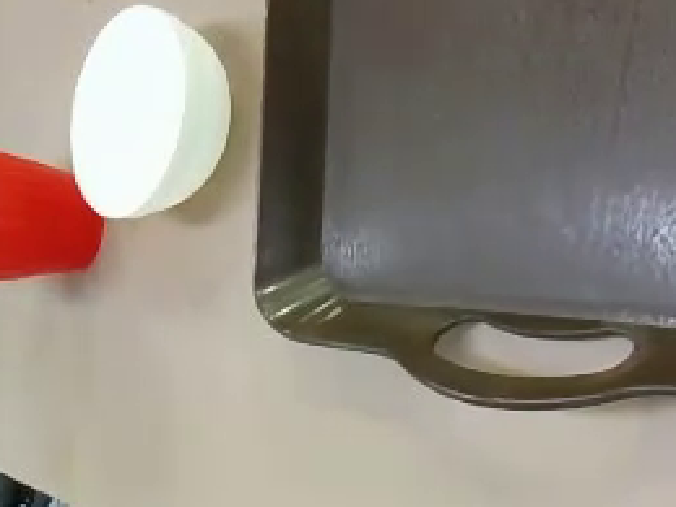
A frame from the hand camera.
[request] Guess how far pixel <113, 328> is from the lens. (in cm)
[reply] ~58cm
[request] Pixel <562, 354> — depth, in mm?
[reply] ~337mm
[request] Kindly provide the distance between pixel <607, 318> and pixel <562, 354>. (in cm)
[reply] ~2cm
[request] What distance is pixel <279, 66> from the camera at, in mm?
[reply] ~435mm
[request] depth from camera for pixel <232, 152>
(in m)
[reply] ~0.49m
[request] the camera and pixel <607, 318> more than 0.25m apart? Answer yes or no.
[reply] yes
